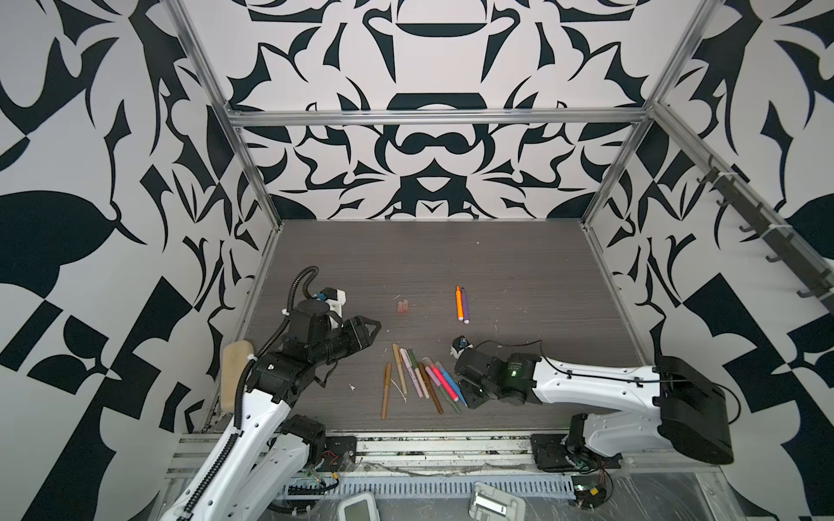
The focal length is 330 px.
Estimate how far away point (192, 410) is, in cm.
81.3
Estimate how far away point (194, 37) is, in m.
0.793
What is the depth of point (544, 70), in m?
0.871
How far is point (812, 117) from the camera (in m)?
0.565
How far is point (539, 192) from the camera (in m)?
1.193
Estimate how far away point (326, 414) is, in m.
0.814
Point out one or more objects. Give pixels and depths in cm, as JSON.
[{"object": "small electronics board", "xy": [588, 489], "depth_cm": 71.7}]
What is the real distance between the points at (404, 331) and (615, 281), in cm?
74.0
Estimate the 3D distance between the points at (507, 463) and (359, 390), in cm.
38.7
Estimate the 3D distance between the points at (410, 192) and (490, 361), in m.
0.706
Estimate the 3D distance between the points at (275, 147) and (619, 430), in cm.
112.5
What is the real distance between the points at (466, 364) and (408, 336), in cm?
34.1
